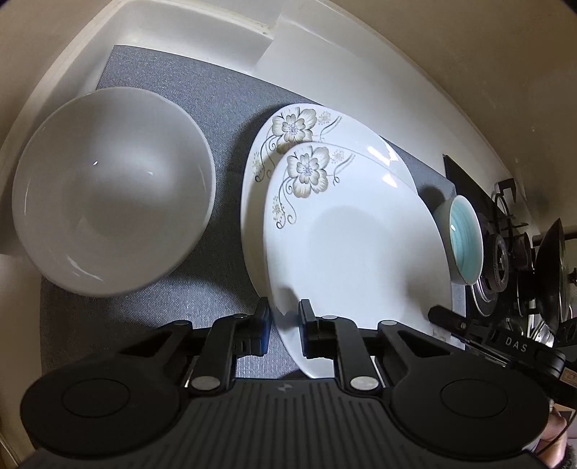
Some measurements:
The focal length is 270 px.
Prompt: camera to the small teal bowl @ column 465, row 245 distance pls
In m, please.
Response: That's 0.345 m.

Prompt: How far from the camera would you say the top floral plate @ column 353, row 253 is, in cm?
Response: It's about 21.2 cm away.

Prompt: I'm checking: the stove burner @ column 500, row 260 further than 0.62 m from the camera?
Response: nope

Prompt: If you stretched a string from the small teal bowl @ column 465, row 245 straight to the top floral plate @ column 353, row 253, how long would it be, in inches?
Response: About 10.1 in, straight-line.

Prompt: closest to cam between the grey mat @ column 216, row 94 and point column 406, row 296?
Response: The grey mat @ column 216, row 94, I think.

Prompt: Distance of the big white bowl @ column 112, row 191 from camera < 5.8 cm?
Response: nope

